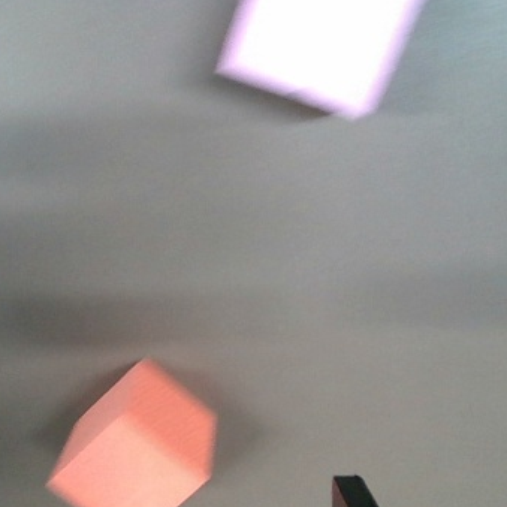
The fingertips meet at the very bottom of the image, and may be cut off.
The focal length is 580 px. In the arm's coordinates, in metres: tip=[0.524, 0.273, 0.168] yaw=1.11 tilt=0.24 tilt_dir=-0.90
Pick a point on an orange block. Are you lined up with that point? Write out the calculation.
Orange block: at (135, 452)
Where the gripper would land: (211, 279)
Error right in the picture ≈ -0.036 m
Error up in the picture ≈ -0.076 m
Picture right, in the arm's axes = (cos(yaw), sin(yaw)) = (cos(1.11), sin(1.11)) = (0.445, 0.896)
Picture up, in the arm's axes = (-sin(yaw), cos(yaw)) = (-0.896, 0.445)
Move = error right × picture right + error up × picture up = -0.036 × (0.445, 0.896) + (-0.076) × (-0.896, 0.445) = (0.052, -0.066) m
Goal = tip + move = (0.524, 0.273) + (0.052, -0.066) = (0.576, 0.207) m
Length of the move = √(0.052² + (-0.066)²) = 0.084 m
Lined up (within 0.02 m)? 0.084 ≥ 0.02, so no
